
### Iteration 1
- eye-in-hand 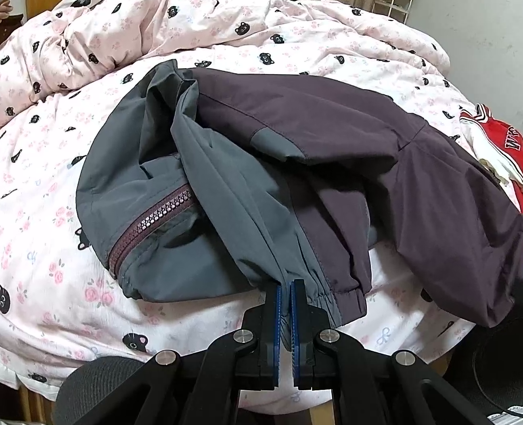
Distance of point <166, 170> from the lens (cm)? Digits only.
18.9

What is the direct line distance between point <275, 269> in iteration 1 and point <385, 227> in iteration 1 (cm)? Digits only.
10.9


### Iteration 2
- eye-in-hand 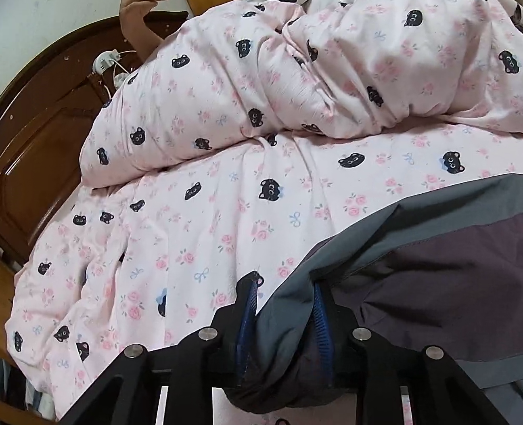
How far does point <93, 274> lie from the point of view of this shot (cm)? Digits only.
28.1

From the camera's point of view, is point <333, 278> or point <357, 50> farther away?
point <357, 50>


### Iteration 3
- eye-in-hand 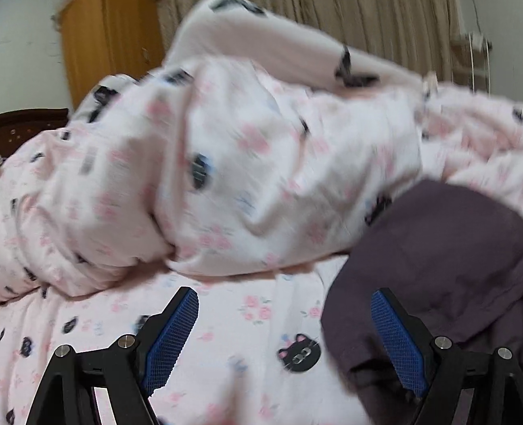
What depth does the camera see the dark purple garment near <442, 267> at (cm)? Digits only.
13.8

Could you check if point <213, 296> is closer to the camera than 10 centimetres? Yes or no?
no

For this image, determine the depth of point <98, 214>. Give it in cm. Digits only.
20.5


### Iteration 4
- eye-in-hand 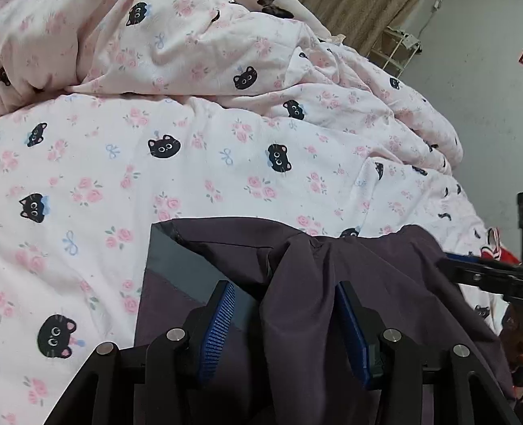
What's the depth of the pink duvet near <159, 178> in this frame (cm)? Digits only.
20.0

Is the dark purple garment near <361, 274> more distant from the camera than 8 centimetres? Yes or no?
yes

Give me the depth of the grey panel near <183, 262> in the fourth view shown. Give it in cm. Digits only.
13.3

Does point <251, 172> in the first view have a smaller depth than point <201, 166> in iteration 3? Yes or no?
yes


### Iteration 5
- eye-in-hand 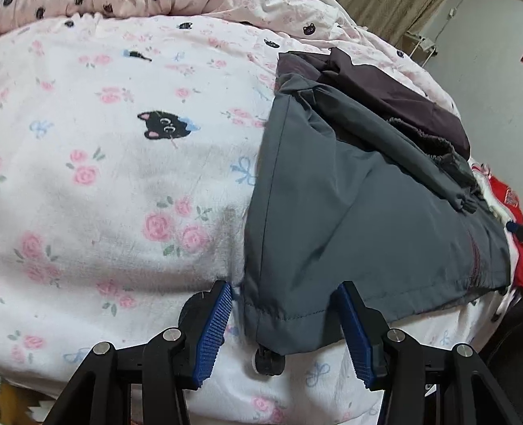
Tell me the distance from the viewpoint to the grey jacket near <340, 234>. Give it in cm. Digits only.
11.9


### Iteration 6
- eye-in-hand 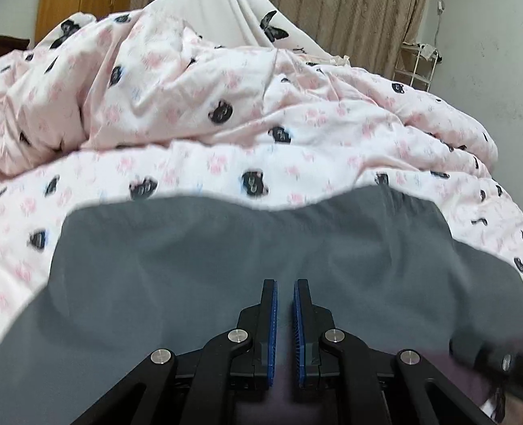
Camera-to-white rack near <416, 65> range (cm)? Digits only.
138.6

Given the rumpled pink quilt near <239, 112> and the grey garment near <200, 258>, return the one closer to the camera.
grey garment

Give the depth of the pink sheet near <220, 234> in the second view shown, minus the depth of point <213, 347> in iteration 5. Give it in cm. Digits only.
18.5

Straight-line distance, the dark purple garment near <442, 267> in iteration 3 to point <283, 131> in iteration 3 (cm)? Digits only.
16.8

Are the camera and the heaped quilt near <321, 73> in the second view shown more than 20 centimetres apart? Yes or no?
yes

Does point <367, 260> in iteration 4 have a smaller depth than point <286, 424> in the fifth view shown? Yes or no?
no

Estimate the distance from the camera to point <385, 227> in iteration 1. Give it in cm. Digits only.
17.3

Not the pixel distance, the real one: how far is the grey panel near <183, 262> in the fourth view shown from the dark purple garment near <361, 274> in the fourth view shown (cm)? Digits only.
10.4

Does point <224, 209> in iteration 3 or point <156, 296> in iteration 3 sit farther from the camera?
point <156, 296> in iteration 3

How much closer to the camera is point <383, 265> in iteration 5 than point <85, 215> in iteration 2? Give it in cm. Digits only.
29.4

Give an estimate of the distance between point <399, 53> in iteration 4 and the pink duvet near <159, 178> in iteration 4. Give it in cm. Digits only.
212.0

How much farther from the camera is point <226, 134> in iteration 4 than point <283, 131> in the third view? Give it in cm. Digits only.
4.5

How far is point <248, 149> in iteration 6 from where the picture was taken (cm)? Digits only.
29.6

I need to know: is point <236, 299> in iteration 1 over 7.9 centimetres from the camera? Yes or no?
yes

